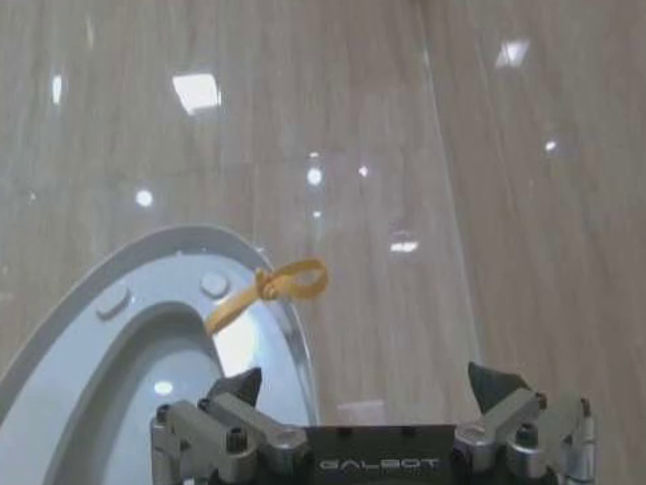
Input: Tell me: point (83,257) or the lid seen at (119,308), which is nearer the camera?
Output: the lid seen at (119,308)
Input: Give me the range from the camera to point (120,97).
Output: 0.972 meters
Input: Which would the camera see as farther away: point (80,388) or point (454,271)?
Output: point (454,271)
Input: How far away from the viewer does point (462,23) sit?
Output: 0.734 meters
Input: Measure point (80,388) to the lid seen at (119,308), straight line.
Output: 0.082 meters
Input: Range to point (63,0)?
Output: 1.059 meters
Input: Tell me the distance between the camera and point (17,113).
Output: 0.969 meters
